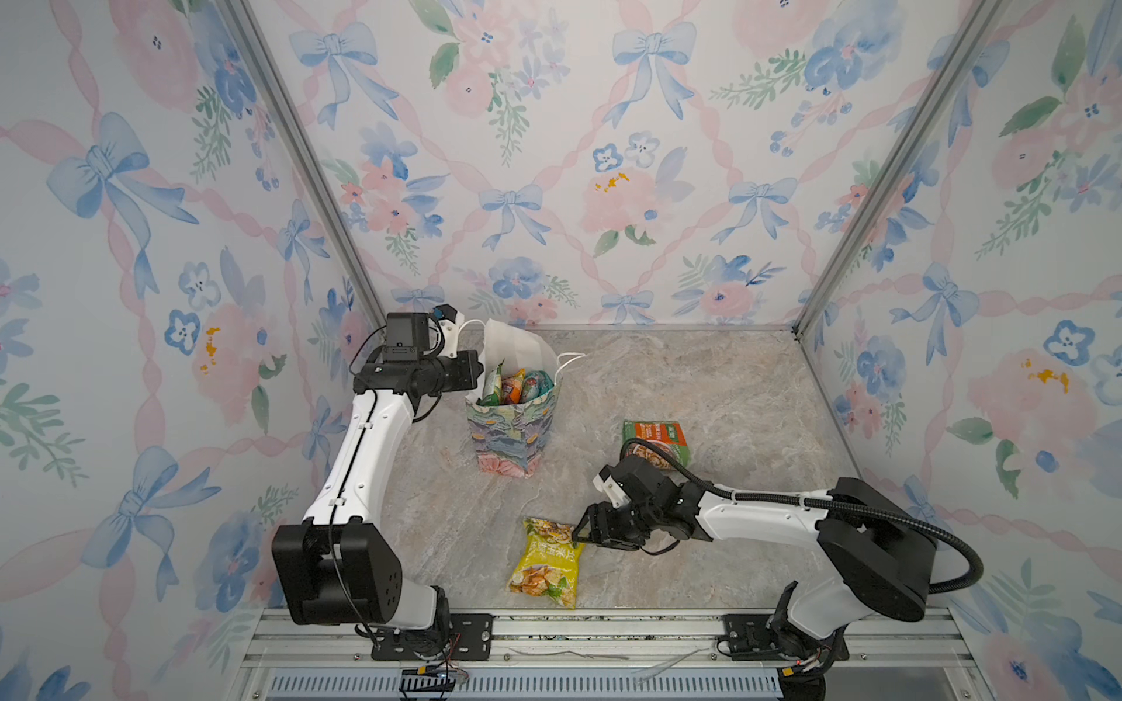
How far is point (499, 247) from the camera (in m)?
1.070
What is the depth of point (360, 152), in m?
0.891
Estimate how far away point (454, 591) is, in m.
0.808
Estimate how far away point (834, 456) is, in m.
0.980
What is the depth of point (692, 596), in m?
0.803
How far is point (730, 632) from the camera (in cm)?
75.7
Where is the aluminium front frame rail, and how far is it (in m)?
(537, 655), 0.742 m
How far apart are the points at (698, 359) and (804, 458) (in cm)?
34.7
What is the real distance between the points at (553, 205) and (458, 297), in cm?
37.4
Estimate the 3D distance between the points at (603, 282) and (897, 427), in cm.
73.5
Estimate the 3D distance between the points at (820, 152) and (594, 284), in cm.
56.3
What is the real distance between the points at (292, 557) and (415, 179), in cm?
79.7
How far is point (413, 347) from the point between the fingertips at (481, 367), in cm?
21.8
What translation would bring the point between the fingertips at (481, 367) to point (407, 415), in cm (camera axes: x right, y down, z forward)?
-4.0, 6.5, -27.5
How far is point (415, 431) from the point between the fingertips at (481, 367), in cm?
30.9
